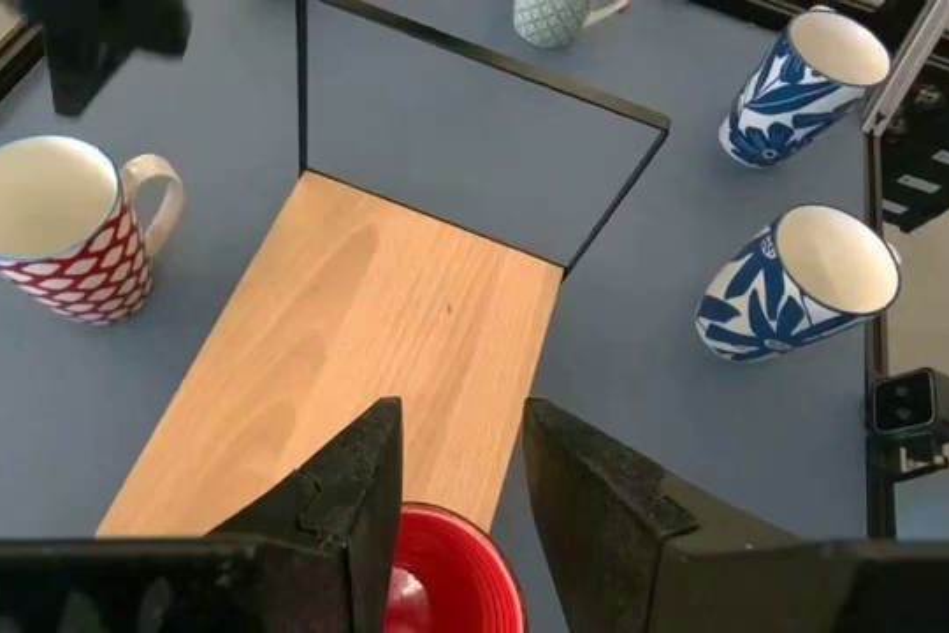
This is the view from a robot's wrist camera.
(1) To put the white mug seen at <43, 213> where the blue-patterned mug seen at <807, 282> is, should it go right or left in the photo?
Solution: right
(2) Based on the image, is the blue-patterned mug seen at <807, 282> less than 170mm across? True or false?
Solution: true
